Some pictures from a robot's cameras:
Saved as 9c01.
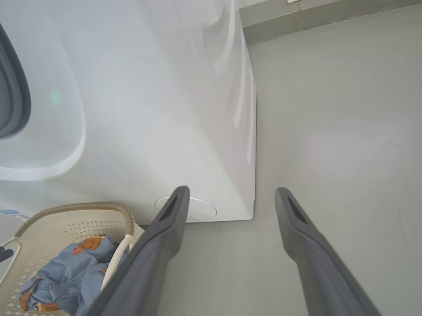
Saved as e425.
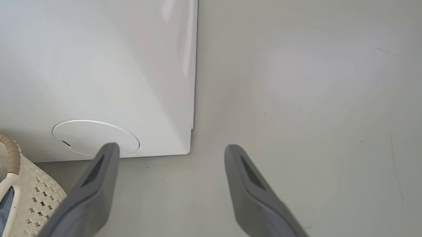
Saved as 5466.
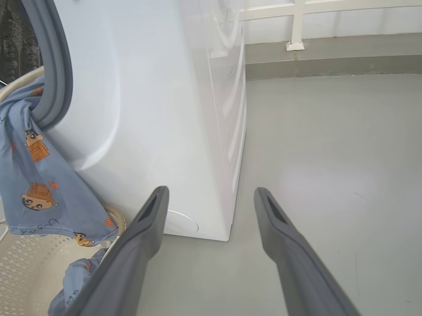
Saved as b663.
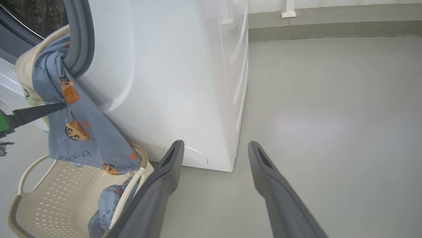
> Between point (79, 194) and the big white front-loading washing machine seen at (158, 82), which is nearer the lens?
the big white front-loading washing machine seen at (158, 82)
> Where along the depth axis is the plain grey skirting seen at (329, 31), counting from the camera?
approximately 29.6 inches
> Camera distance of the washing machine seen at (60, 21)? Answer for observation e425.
approximately 6.4 inches
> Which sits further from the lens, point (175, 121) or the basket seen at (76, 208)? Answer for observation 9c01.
the basket seen at (76, 208)
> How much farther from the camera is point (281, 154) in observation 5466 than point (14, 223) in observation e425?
14.8 inches
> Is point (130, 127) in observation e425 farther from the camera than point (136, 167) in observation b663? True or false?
false
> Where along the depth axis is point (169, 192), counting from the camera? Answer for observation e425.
approximately 13.7 inches
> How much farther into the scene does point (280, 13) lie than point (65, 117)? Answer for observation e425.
approximately 8.7 inches
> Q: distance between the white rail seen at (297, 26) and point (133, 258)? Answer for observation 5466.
approximately 41.5 inches
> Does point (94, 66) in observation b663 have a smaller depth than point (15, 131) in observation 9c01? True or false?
true
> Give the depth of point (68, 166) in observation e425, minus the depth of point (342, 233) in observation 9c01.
2.3 inches
